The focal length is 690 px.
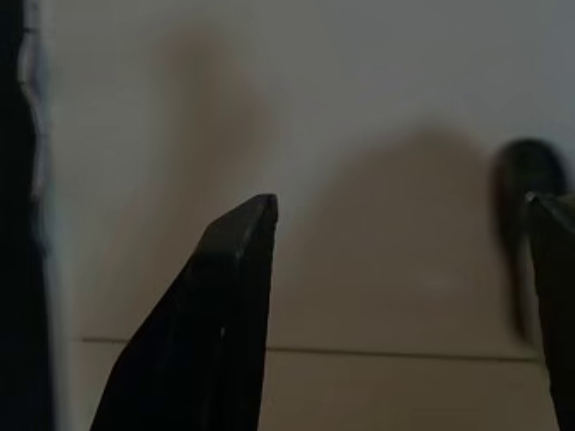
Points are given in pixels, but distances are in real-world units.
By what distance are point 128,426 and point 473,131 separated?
481 millimetres

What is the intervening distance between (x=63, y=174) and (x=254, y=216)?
1.635 ft

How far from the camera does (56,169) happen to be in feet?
1.856

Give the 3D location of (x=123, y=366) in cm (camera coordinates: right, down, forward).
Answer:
(-1.8, 1.7, 8.0)

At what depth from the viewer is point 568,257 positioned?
0.296 feet

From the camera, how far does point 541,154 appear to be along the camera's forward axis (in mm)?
508

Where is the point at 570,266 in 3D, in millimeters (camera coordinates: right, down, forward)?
(38, 7, 89)

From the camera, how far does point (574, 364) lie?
0.292 feet

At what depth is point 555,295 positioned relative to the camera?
0.095 metres

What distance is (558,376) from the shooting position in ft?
0.310

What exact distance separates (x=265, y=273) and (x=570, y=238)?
4.3 cm

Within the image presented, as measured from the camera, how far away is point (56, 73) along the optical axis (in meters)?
0.549

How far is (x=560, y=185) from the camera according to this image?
0.507 metres

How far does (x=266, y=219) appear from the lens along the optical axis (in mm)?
105

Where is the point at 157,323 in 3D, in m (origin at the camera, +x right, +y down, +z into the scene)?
(-0.015, 0.012, 0.083)
